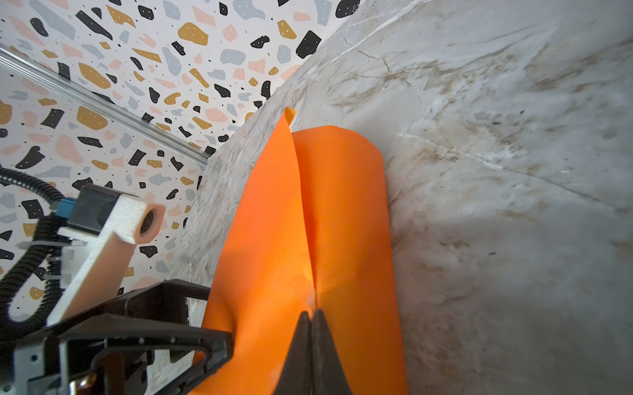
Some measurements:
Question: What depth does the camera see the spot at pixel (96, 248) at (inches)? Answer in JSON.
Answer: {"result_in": 5.9}

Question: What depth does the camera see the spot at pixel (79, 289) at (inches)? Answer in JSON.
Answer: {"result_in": 5.6}

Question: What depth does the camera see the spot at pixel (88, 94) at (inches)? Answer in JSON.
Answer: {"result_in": 23.7}

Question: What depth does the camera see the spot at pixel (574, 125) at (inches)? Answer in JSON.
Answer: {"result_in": 4.7}

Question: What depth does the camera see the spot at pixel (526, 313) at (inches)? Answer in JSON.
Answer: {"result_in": 4.2}

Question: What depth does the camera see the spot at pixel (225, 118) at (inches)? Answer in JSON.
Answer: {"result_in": 25.6}

